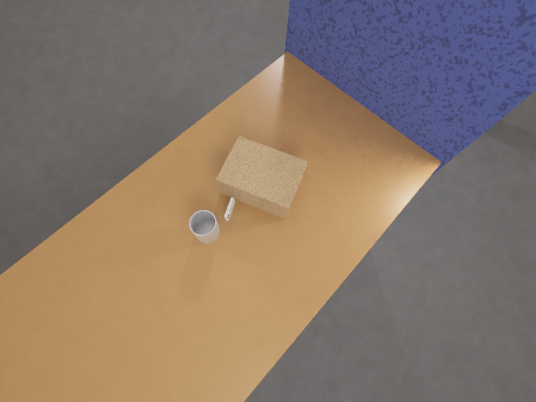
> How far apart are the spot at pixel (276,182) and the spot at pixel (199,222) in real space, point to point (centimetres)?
21
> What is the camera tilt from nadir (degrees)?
22
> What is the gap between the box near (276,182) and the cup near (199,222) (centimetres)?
7
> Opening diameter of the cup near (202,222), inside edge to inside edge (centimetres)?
6
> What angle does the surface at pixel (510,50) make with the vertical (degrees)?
0
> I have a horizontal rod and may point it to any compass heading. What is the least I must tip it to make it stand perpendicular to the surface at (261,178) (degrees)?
90
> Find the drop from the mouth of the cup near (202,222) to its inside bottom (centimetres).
6
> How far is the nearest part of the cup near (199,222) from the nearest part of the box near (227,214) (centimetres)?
2
